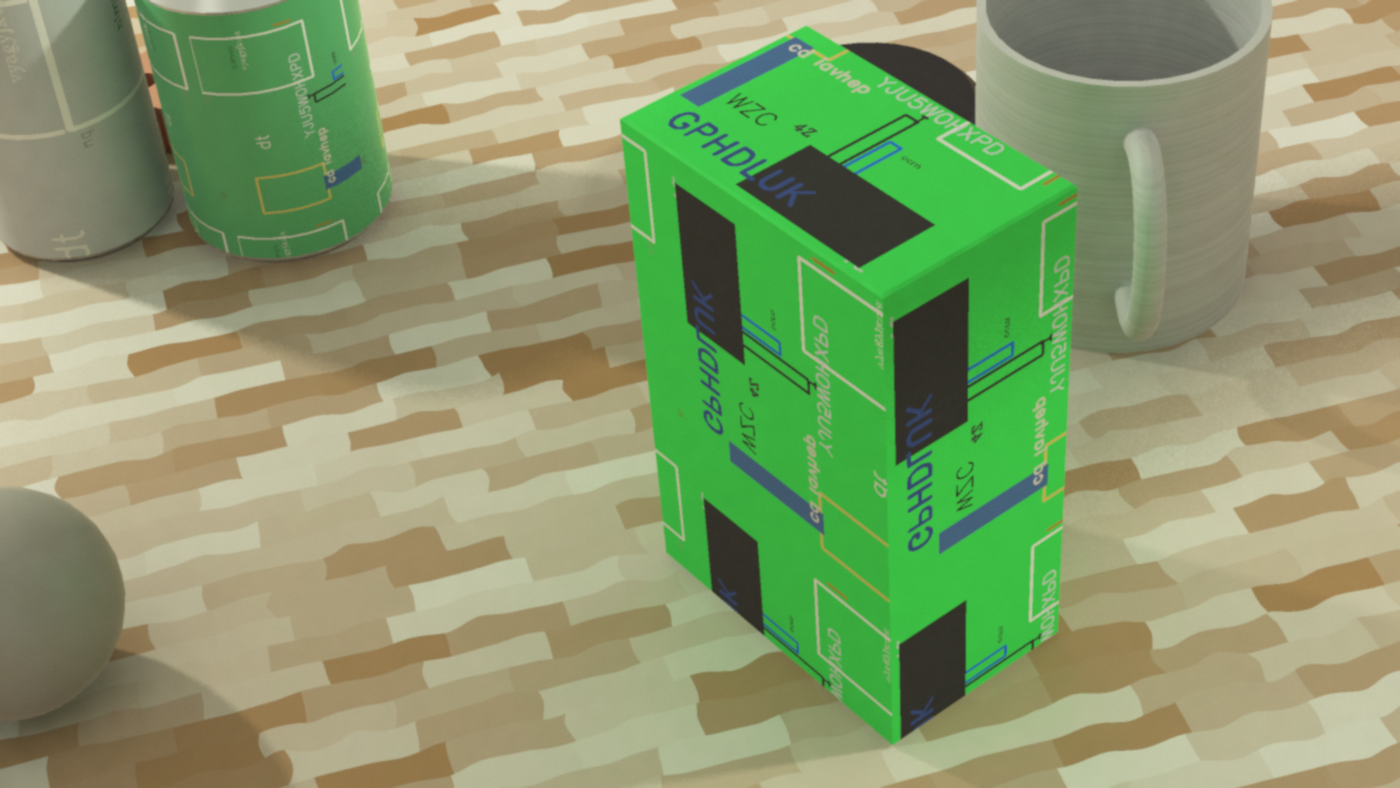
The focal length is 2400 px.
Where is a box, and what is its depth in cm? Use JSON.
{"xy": [856, 370], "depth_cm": 58.5}
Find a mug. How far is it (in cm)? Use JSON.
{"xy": [1137, 148], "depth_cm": 71.6}
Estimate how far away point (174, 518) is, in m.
0.754
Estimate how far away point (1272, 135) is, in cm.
86.9
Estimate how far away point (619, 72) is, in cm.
92.9
